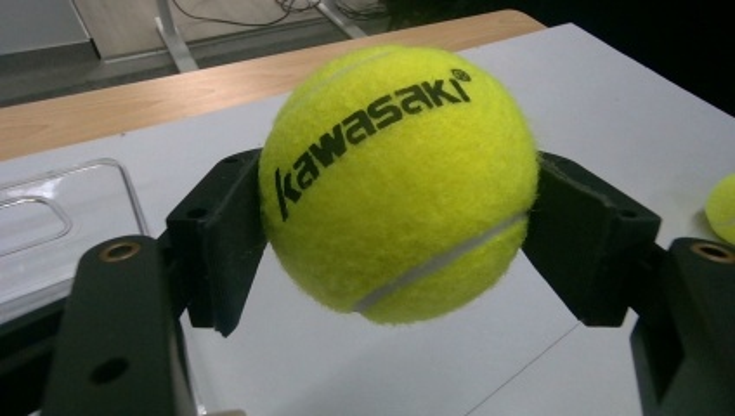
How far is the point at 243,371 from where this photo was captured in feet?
0.65

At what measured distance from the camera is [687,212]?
1.069ft

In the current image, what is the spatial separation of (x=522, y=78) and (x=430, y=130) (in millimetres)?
428

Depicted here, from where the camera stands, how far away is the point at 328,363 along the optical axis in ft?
0.68

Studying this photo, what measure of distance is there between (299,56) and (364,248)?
0.43m

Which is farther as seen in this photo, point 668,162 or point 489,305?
point 668,162

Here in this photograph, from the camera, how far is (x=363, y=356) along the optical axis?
0.21m

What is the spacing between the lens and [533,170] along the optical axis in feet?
0.24

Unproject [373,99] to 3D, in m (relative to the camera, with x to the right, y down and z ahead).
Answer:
(0.001, -0.018, 0.063)

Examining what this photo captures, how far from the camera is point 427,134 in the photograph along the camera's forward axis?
6.1 cm

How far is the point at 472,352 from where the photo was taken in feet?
0.73

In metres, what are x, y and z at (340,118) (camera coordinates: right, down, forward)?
(-0.005, -0.015, 0.064)

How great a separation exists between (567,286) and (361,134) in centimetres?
6.0

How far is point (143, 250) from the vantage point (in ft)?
0.24

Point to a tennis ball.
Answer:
(399, 182)

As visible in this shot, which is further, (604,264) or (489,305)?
(489,305)

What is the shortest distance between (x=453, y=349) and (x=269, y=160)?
187 mm

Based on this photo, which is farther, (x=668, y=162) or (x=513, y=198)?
(x=668, y=162)
